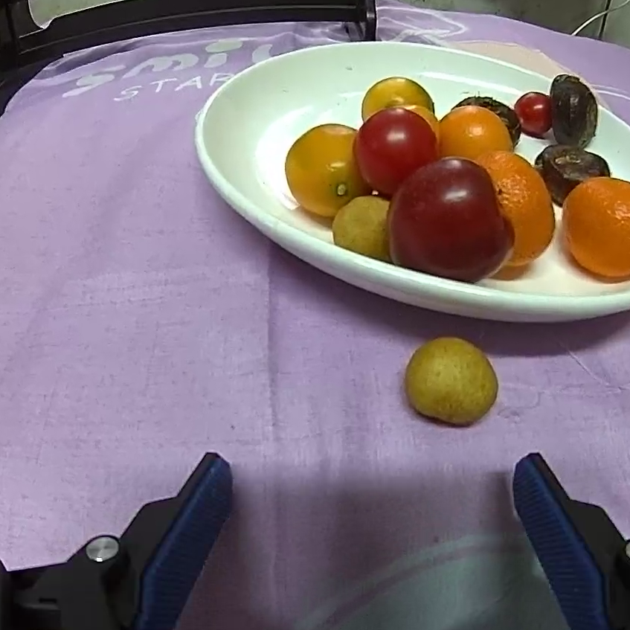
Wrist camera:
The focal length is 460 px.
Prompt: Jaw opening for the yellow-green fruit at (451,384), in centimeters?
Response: 2.8 cm

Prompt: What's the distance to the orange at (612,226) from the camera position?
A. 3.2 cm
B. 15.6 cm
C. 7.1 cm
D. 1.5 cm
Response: B. 15.6 cm

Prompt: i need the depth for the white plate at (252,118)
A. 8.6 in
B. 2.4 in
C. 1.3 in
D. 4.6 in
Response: A. 8.6 in

